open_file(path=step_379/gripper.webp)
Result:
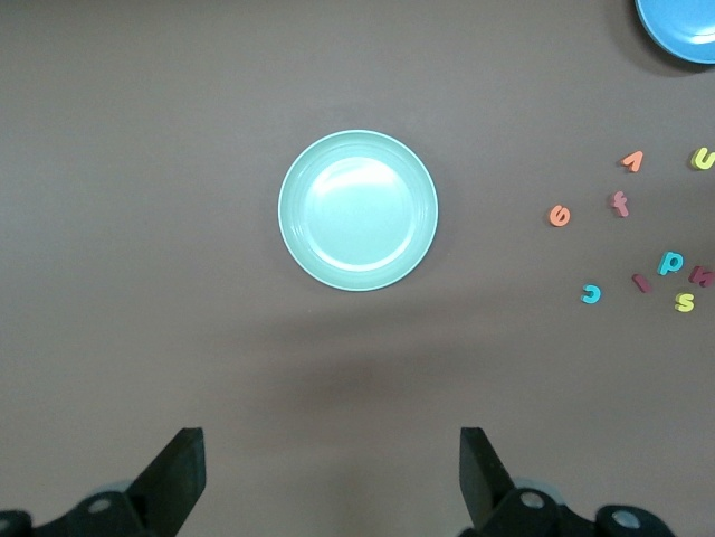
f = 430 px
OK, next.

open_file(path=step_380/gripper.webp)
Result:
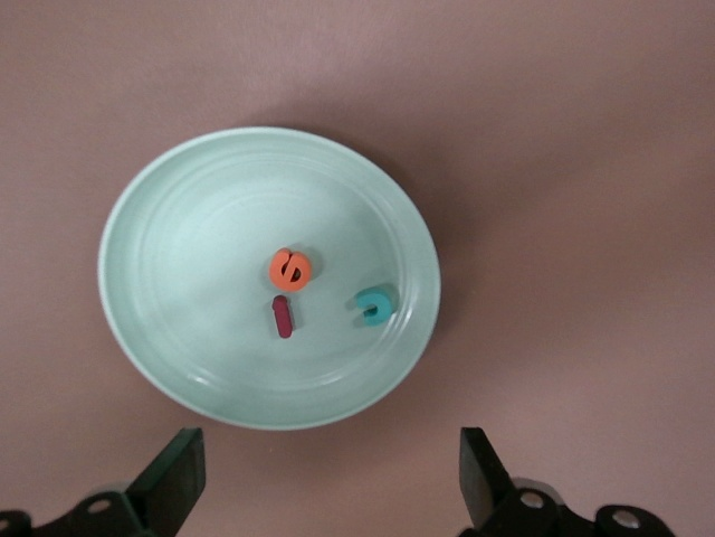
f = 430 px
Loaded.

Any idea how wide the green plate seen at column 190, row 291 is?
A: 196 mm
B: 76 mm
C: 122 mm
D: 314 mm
A
